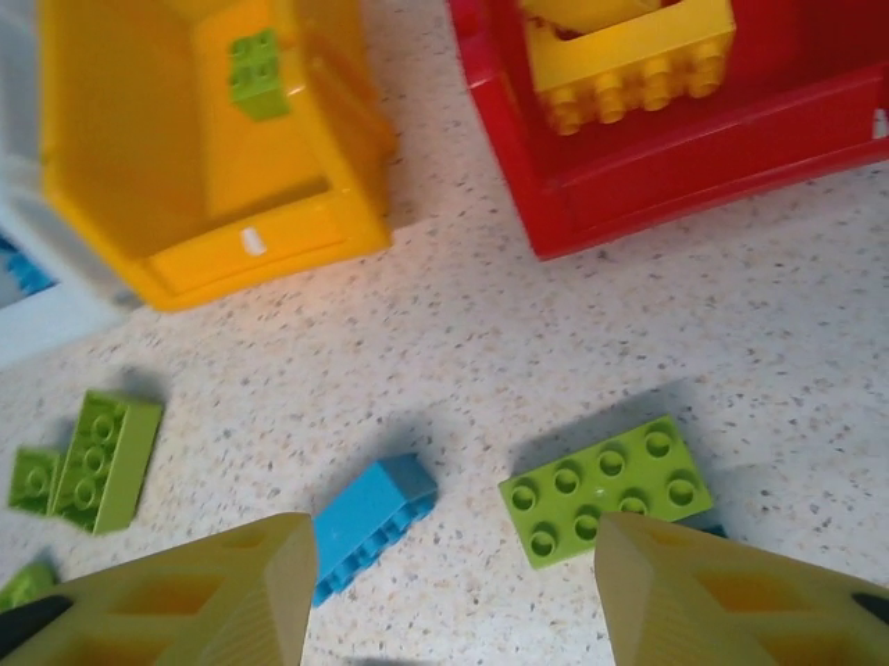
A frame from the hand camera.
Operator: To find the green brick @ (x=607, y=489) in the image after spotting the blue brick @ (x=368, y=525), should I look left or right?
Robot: right
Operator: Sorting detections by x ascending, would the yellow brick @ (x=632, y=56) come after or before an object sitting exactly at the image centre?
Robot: after
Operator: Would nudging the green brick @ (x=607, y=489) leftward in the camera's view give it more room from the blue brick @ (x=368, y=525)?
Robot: no
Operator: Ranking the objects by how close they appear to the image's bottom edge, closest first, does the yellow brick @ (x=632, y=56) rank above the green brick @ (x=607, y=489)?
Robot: no
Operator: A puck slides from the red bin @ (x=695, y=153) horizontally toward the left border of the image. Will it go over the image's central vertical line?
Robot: yes
